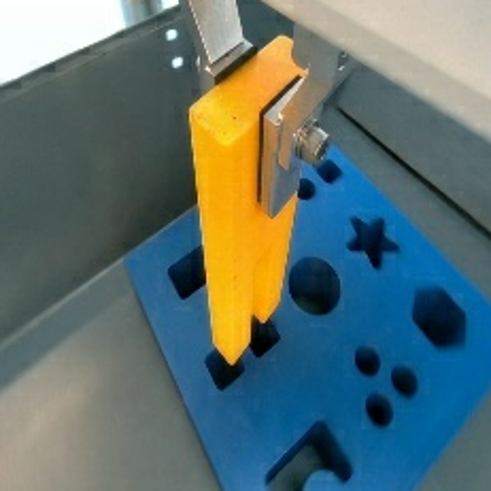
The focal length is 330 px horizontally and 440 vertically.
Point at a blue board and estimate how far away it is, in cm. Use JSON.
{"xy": [379, 353], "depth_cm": 24.3}
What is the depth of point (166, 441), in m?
0.26
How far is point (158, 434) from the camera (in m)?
0.27
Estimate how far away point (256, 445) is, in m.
0.21
